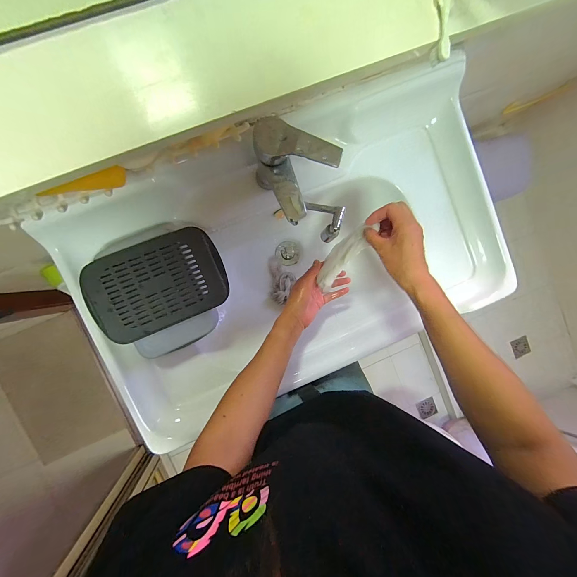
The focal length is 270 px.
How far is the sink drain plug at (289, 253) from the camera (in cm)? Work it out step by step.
Edge pixels: (274, 253), (300, 253)
Actual size ≈ 6.6 cm
Size in the image = 300 - 274 = 26 px
Distance = focal length · actual size / size in the image = 270 · 6.6 / 26 = 68.5 cm
